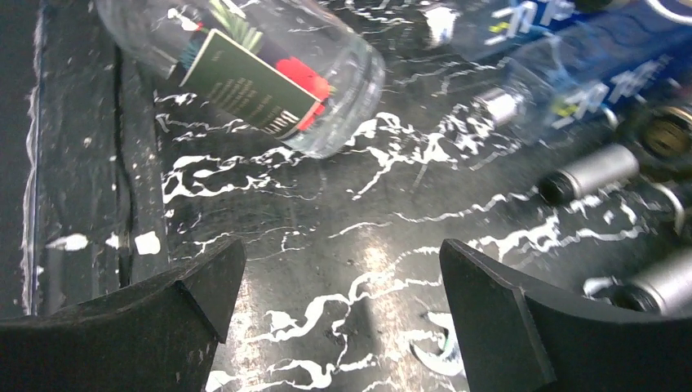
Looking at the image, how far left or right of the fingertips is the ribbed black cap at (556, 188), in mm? 162 millimetres to the right.
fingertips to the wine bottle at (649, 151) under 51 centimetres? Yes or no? Yes.
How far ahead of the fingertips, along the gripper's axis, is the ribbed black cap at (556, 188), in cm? 9.4 centimetres.
